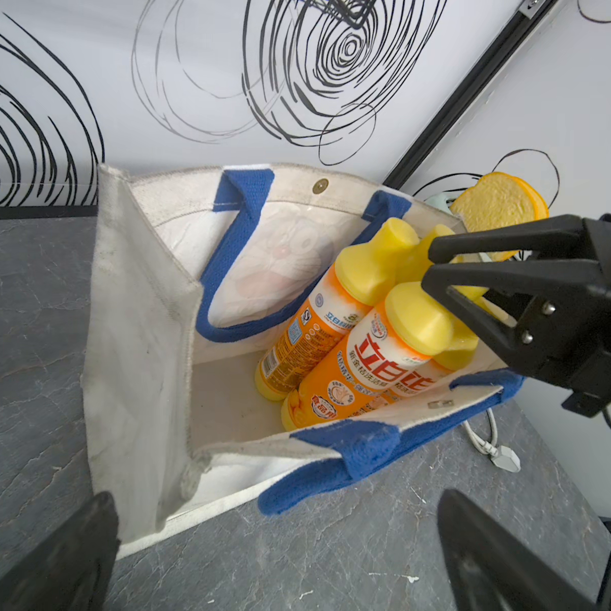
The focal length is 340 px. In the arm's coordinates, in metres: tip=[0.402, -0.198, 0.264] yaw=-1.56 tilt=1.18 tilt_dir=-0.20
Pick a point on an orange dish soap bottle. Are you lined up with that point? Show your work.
Orange dish soap bottle: pixel (356, 283)
Spot straight below the gripper: (138, 561)
Error right in the picture: about 0.099 m
Error up in the picture: about 0.160 m
Picture right, in the arm's axes = (cos(yaw), sin(yaw)) = (cos(-1.56), sin(-1.56)) = (0.011, -1.000)
Picture up, in the arm's axes = (-sin(yaw), cos(yaw)) = (1.000, 0.011)
Move = error right * picture right + error up * picture up = 0.099 * (0.011, -1.000) + 0.160 * (1.000, 0.011) = (0.161, -0.097) m
Target = tip + move = (0.402, -0.198) + (0.161, -0.097) = (0.563, -0.295) m
Distance to move = sqrt(0.161^2 + (-0.097)^2) = 0.188 m
Lined up (within 0.02 m)? 0.188 >= 0.02, so no
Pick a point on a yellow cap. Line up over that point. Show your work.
Yellow cap: pixel (420, 321)
Spot straight below the gripper: (138, 561)
Error right in the picture: about 0.122 m
Error up in the picture: about 0.115 m
Picture right, in the arm's axes = (cos(yaw), sin(yaw)) = (cos(-1.56), sin(-1.56)) = (0.011, -1.000)
Picture up, in the arm's axes = (-sin(yaw), cos(yaw)) = (1.000, 0.011)
Move = error right * picture right + error up * picture up = 0.122 * (0.011, -1.000) + 0.115 * (1.000, 0.011) = (0.116, -0.121) m
Target = tip + move = (0.402, -0.198) + (0.116, -0.121) = (0.518, -0.319) m
Distance to move = sqrt(0.116^2 + (-0.121)^2) = 0.168 m
Lined up before moving (within 0.02 m)? 0.168 >= 0.02, so no
